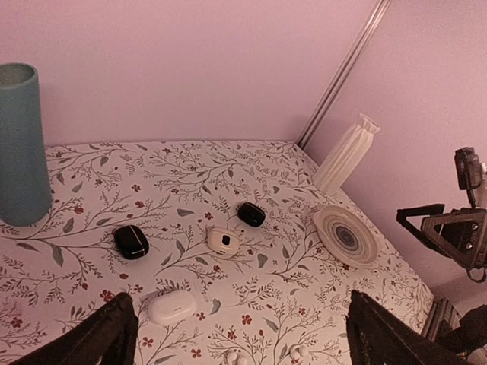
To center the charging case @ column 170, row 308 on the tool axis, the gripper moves 8.9 centimetres left and 18.2 centimetres down.
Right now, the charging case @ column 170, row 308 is 23.9 centimetres from the gripper tips.
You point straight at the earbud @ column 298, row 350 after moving 8.5 centimetres right and 28.5 centimetres down.
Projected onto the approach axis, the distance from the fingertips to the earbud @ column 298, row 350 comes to 12.1 centimetres.
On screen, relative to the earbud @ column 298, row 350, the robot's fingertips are higher.
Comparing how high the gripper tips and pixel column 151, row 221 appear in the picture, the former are lower.
